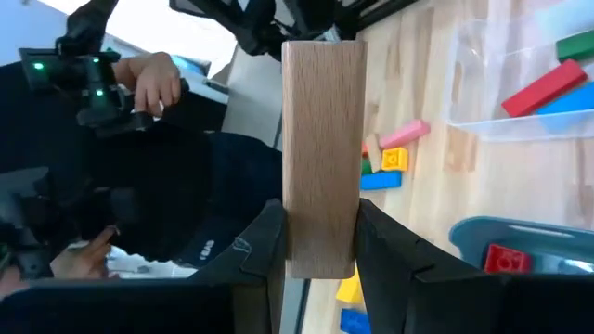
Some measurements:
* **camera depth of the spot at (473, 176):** 0.387 meters
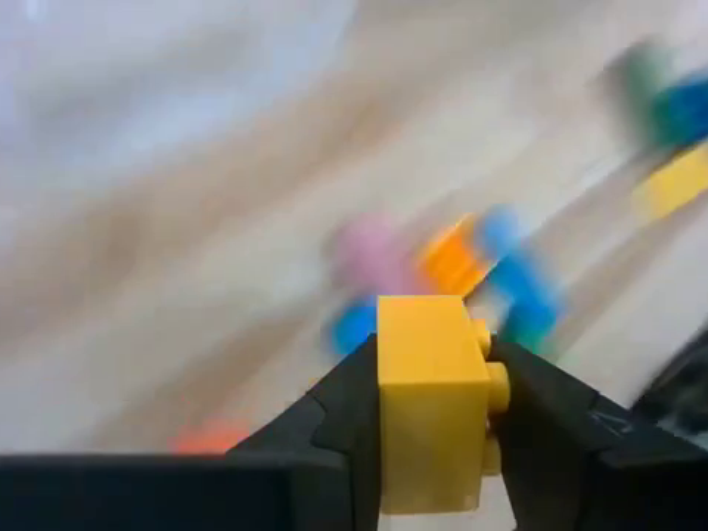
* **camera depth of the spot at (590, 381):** 0.300 meters
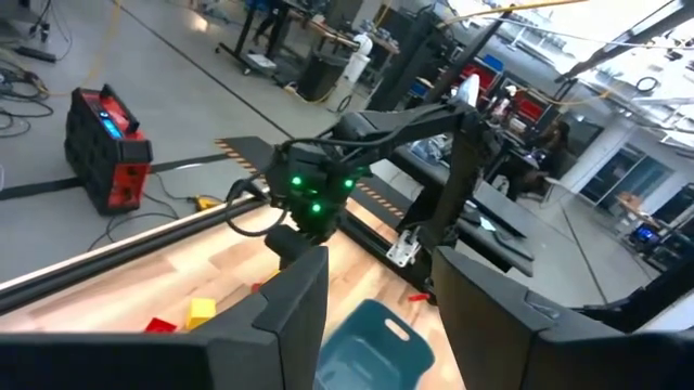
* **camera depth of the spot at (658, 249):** 4.661 meters
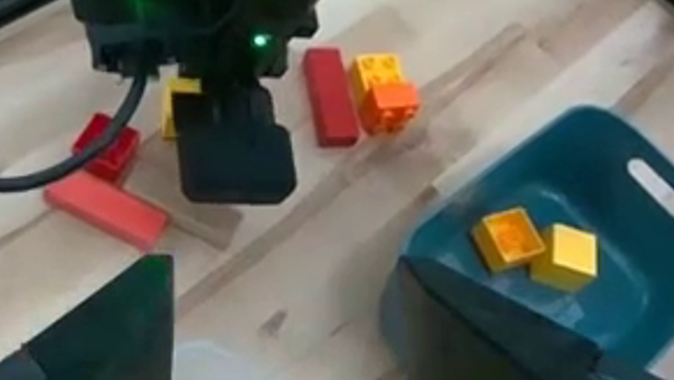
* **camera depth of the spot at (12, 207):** 0.440 meters
